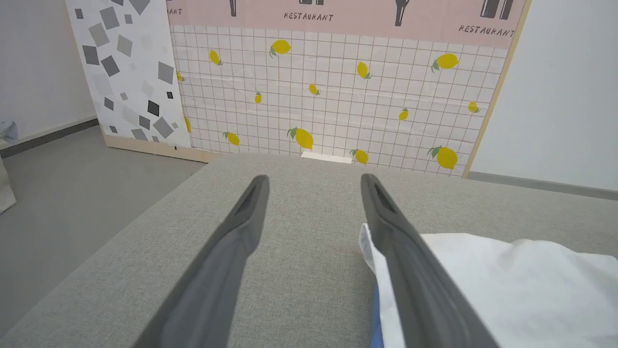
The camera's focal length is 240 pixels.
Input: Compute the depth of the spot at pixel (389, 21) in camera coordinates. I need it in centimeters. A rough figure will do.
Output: 78 centimeters
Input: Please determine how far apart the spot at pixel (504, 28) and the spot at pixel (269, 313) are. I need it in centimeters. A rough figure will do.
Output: 101 centimeters
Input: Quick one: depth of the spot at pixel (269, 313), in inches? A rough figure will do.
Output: 9 inches
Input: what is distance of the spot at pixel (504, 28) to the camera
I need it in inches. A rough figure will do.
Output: 28 inches
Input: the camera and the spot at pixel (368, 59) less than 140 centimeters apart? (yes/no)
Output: yes
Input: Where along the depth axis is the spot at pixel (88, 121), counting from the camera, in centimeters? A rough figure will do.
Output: 153 centimeters
